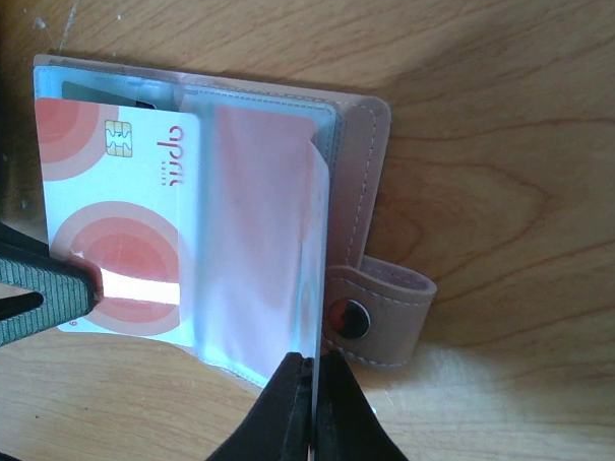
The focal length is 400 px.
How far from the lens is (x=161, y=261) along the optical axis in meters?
0.14

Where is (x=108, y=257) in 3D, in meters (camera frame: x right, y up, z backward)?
(-0.071, -0.010, -0.142)

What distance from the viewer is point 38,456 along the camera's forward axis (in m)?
0.27

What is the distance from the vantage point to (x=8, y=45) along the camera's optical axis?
18.8cm

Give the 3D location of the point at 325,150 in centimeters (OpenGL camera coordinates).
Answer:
(0.5, 2.1, -10.7)

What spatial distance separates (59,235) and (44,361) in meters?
0.14

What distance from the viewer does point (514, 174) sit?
88 mm

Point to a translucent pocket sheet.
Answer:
(316,361)

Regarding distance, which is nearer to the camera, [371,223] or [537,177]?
[537,177]

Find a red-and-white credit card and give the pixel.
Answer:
(119, 235)

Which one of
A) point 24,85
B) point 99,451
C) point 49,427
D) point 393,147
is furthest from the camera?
point 49,427

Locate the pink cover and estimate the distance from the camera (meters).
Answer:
(364, 193), 0.107 meters

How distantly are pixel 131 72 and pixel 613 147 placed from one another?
145 mm

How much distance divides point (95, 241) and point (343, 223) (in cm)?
9.0

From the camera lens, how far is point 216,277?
0.13 m

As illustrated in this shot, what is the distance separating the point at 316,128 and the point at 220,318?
0.07 meters

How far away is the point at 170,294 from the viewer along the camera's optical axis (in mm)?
142

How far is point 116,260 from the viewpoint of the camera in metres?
0.14

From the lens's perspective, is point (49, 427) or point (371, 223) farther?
point (49, 427)

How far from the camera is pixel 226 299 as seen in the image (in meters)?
0.13
